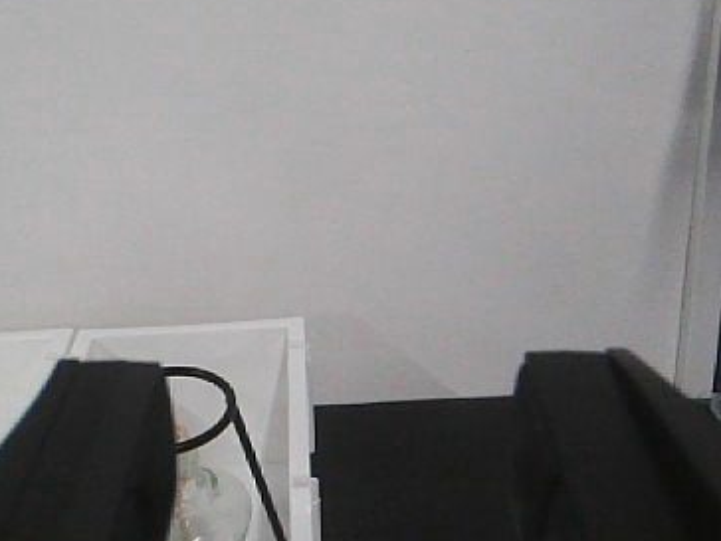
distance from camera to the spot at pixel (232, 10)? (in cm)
64.8cm from the camera.
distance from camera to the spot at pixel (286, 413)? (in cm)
66.6cm from the camera.
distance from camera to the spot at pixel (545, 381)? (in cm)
10.6cm from the camera.
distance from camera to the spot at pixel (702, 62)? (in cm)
68.4cm from the camera.
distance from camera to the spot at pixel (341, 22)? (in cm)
65.6cm from the camera.
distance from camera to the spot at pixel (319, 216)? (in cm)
71.9cm from the camera.
